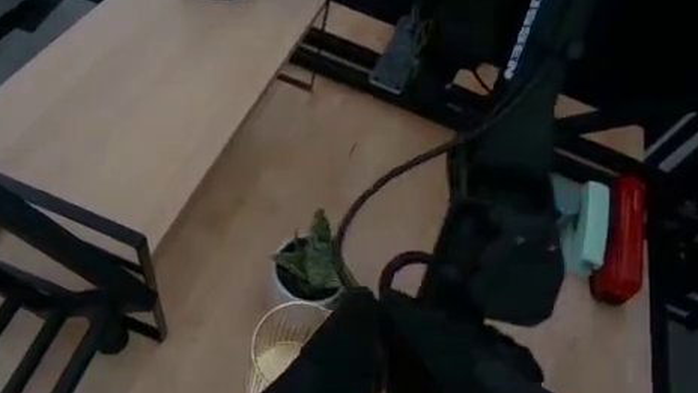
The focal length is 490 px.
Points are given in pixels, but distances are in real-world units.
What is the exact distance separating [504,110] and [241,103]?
0.234 m

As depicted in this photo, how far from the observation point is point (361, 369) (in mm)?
67

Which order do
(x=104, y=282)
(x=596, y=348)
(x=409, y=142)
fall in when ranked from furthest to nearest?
(x=409, y=142) > (x=596, y=348) > (x=104, y=282)

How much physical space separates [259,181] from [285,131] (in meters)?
0.091

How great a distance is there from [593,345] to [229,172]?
471 millimetres

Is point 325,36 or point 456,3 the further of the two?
point 325,36

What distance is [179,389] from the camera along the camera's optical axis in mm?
430

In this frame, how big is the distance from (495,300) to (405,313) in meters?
0.270

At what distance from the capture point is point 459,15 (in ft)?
1.967

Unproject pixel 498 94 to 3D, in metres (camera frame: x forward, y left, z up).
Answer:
(0.395, -0.118, 0.080)

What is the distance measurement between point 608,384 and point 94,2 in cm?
199.9

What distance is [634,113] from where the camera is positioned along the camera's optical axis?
653 mm

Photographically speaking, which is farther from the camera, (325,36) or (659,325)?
(325,36)

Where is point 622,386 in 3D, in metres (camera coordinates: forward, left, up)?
(0.535, -0.301, -0.210)

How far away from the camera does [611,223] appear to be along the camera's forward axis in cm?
61.9

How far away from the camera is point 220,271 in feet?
1.671

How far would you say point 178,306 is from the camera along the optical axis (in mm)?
477

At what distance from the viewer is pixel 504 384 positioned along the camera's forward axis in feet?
0.208

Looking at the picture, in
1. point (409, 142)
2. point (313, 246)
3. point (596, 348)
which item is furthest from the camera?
point (409, 142)

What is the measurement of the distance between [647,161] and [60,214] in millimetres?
789

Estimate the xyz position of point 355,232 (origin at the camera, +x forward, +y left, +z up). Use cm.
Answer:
(57.7, -0.7, -4.3)

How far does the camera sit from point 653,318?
59.9 centimetres

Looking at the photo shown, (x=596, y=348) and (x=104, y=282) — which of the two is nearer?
(x=104, y=282)
